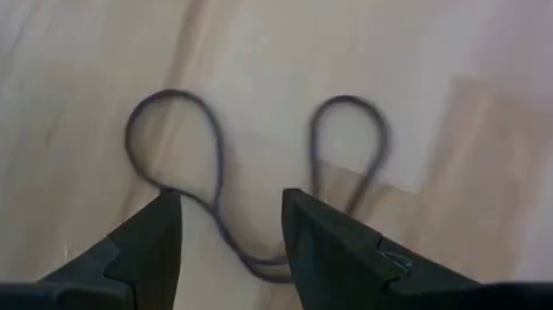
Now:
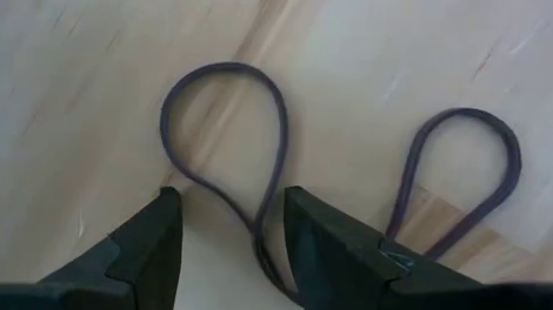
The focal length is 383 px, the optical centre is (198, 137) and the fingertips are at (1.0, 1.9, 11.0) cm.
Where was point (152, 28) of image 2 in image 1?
[100, 75]
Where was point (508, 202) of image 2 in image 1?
[389, 160]
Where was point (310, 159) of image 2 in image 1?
[240, 152]
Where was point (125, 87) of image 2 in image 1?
[88, 120]
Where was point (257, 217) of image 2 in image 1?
[214, 204]
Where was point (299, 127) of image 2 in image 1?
[226, 130]
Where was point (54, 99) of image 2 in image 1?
[30, 140]
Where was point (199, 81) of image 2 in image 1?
[148, 106]
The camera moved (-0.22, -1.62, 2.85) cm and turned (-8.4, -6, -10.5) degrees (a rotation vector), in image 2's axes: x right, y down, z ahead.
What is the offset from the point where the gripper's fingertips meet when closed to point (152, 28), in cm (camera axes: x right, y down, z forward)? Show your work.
Match in image 1: (100, 75)
Lens distortion: small
Corrected for the turn = (100, 75) rotated by (8.4, 6, 10.5) degrees = (157, 4)
Shift in y = 4 − 28 = -24 px
Pixels from centre = 4 − 137 = -133 px
Depth = (focal length × move down − pixels from centre × move ahead) / shift = (383 × (-1.62) − (-133) × 2.85) / (-24) = (-620.46 − (-379.05)) / (-24) = -241.41 / (-24) = 10.1 cm
Right of the camera = (x − centre x) × depth / focal length = (152 − 198) × 10.1 / 383 = -1.2 cm
Down from the camera = (y − centre y) × depth / focal length = (28 − 137) × 10.1 / 383 = -2.9 cm
Offset = (right, down, depth) − fingertips = (-1.2, -2.9, 10.1) − (1.0, 1.9, 11.0) = (-2.2, -4.8, -0.9) cm
Is that point where the fingertips would close? no
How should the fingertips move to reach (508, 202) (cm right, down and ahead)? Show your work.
Match in image 1: (389, 160)
Lens distortion: small
Corrected for the turn = (389, 160) rotated by (8.4, 6, 10.5) degrees = (438, 144)
Shift in x = 438 − 508 = -70 px
Pixels from centre = 438 − 198 = 240 px
Depth = (focal length × move right − pixels from centre × move ahead) / shift = (383 × (-0.22) − 240 × 2.85) / (-70) = (-84.26 − 684) / (-70) = -768.26 / (-70) = 11.0 cm
Right of the camera ≈ 9.1 cm
Down from the camera ≈ 1.9 cm
Offset = (right, down, depth) − fingertips = (9.1, 1.9, 11.0) − (1.0, 1.9, 11.0) = (8.1, 0.0, 0.0) cm
Is that point where the fingertips would close? no
